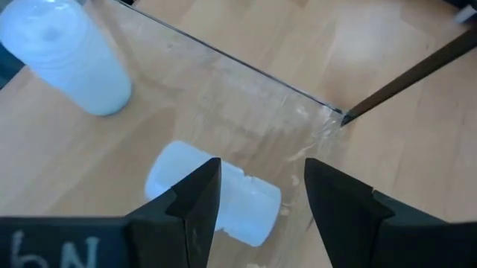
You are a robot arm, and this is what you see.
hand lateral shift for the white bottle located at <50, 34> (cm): left: 8.2
